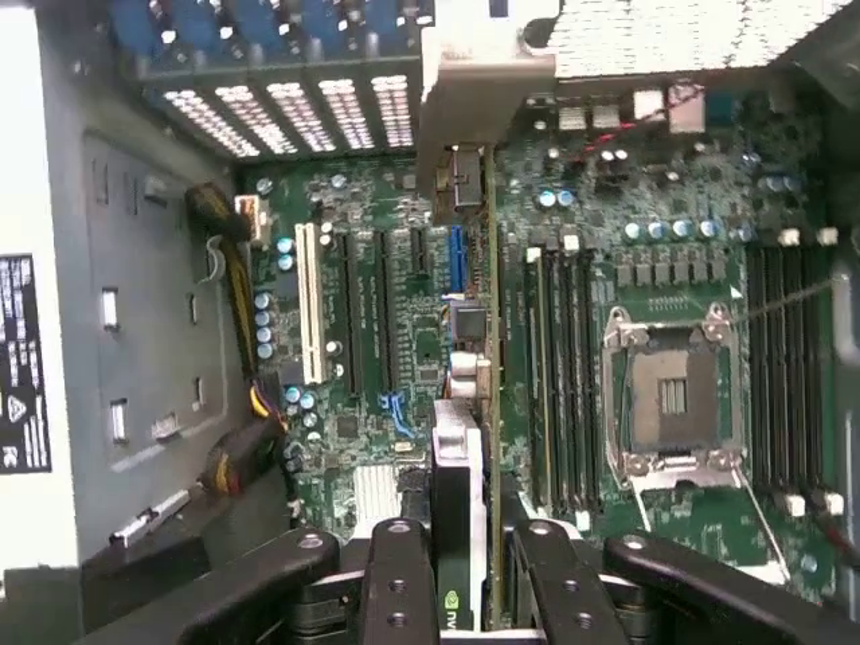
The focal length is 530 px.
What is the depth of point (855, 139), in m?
0.270
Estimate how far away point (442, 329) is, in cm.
29.5
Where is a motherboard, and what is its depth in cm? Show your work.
Pixel: (647, 269)
Endpoints: (260, 357), (831, 346)
Span in pixels = √((831 − 260)² + (357 − 346)²) = 571 px
Physical span ≈ 31.8 cm
Distance from the camera = focal length × physical span ÷ span in pixels = 530 × 31.8 ÷ 571 = 29.5 cm
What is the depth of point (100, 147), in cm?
17.7
